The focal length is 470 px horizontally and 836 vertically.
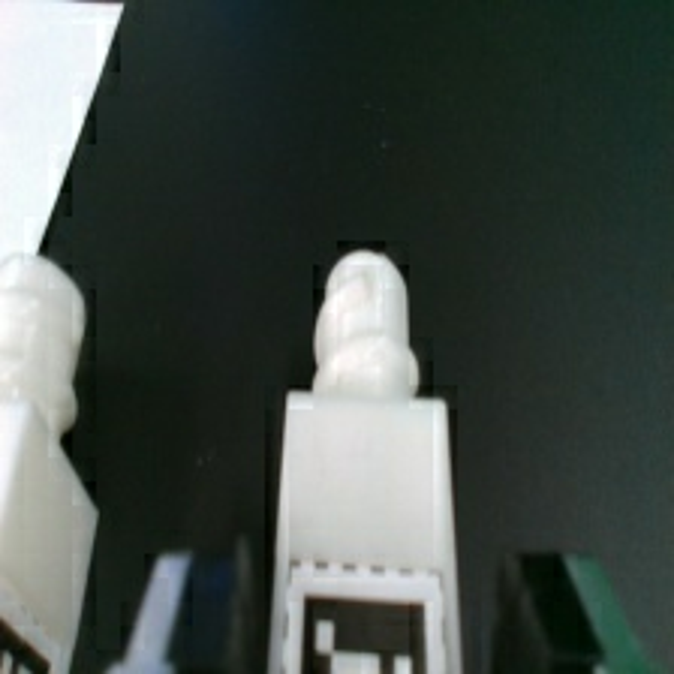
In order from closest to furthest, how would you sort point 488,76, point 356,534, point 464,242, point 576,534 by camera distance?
point 356,534 → point 576,534 → point 464,242 → point 488,76

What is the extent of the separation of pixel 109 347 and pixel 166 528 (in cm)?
3.7

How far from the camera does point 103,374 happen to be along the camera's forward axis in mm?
129

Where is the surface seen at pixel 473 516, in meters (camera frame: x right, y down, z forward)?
(0.032, 0.025, 0.114)

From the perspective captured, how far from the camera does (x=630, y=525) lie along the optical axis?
11.3cm

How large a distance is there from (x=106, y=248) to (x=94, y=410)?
3.2cm

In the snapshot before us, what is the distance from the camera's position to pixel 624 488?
0.381ft

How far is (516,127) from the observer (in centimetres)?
15.9

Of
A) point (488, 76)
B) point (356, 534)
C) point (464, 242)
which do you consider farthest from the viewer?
point (488, 76)

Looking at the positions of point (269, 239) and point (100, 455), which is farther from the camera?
point (269, 239)

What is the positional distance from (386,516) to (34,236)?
0.408 ft

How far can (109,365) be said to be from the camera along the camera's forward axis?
13.0 centimetres

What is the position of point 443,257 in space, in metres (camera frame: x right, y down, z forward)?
(0.030, -0.012, 0.141)

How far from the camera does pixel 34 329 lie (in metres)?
0.11

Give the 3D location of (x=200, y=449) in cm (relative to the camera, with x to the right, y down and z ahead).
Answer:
(-3.6, 1.7, 12.1)

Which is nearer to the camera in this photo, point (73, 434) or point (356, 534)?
point (356, 534)

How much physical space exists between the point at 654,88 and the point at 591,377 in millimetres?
79

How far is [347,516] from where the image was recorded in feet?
0.27

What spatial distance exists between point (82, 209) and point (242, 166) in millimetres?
50

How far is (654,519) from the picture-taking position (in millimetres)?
114

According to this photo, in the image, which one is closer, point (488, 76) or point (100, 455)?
point (100, 455)

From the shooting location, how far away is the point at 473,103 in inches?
6.45

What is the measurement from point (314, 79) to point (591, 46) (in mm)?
101
